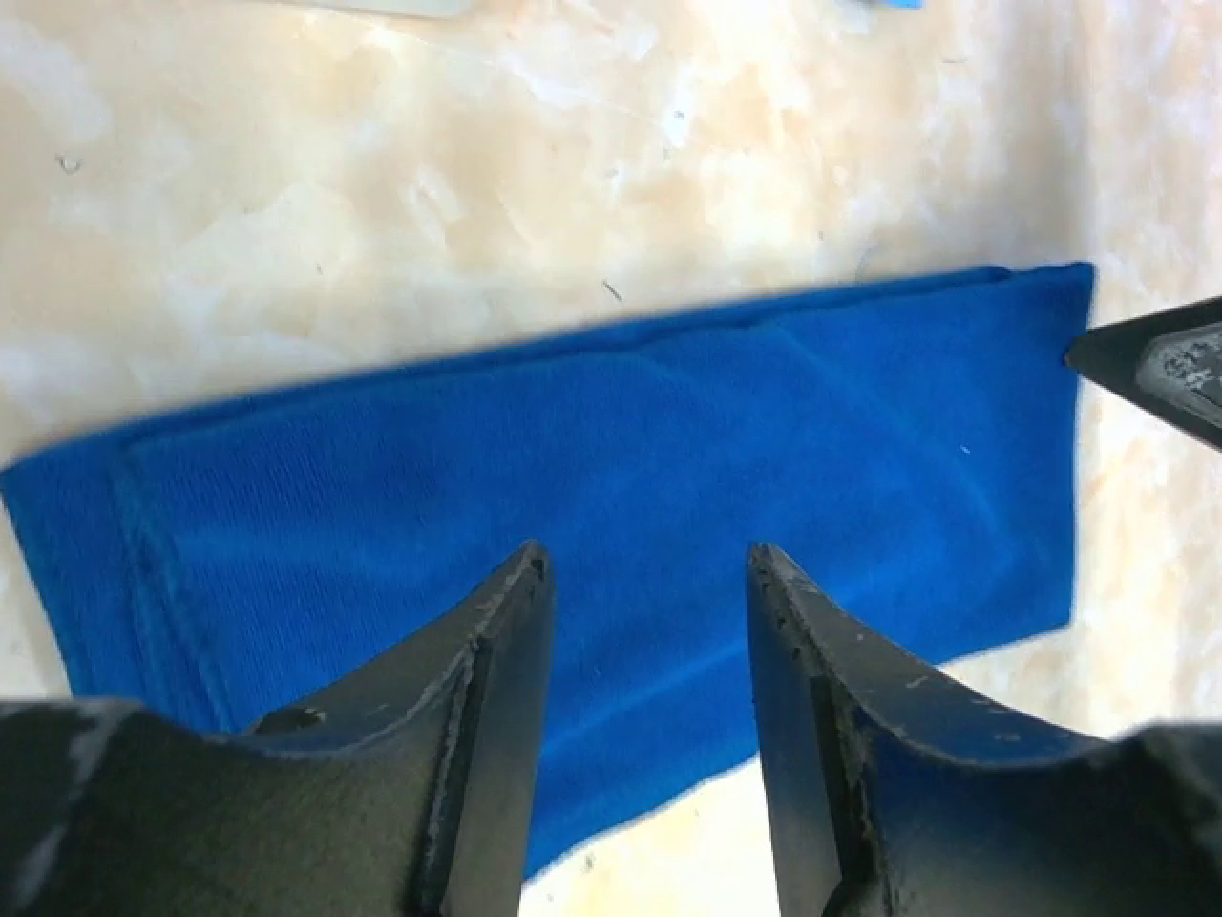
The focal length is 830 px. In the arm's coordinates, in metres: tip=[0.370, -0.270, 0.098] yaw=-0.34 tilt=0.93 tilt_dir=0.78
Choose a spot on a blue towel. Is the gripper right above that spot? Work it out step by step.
Blue towel: at (254, 533)
Where the gripper would land: (491, 513)
Error right in the image ≈ -0.057 m
Error up in the image ≈ -0.001 m
Image right, in the arm's axes = (cos(yaw), sin(yaw)) = (cos(-0.34), sin(-0.34)) = (0.943, -0.333)
Image up, in the arm's axes = (-sin(yaw), cos(yaw)) = (0.333, 0.943)
Move = error right * image right + error up * image up = -0.057 * (0.943, -0.333) + (-0.001) * (0.333, 0.943) = (-0.054, 0.018) m
New position = tip + move = (0.370, -0.270) + (-0.054, 0.018) = (0.316, -0.252) m
Distance to move = sqrt((-0.054)^2 + 0.018^2) = 0.057 m
Lined up (within 0.02 m)? 0.057 >= 0.02, so no
